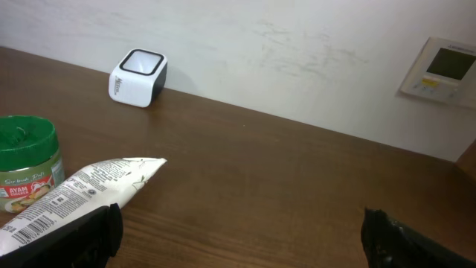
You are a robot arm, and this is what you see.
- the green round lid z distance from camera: 233 mm
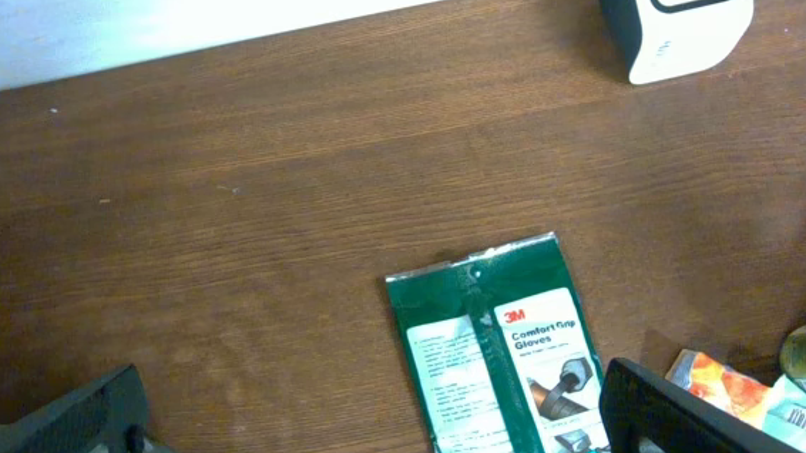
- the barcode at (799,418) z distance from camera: 304 mm
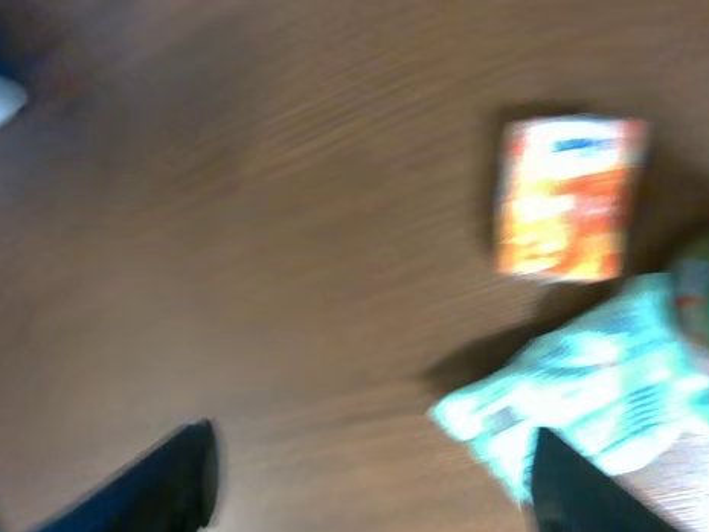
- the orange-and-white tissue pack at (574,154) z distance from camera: 234 mm
